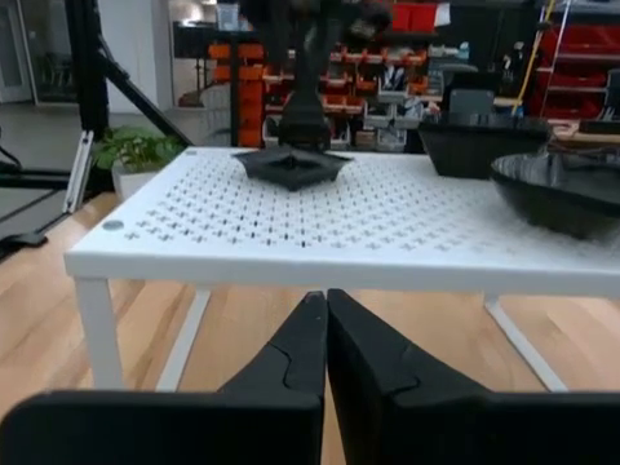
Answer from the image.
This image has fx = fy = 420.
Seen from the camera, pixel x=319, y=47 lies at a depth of 14.4in.
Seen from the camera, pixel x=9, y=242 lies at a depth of 19.8in.
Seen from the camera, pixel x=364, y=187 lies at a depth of 12.0in.
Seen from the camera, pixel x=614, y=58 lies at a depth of 124.0in.
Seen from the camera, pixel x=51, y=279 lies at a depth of 17.3in.
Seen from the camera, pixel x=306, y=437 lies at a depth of 1.3in.
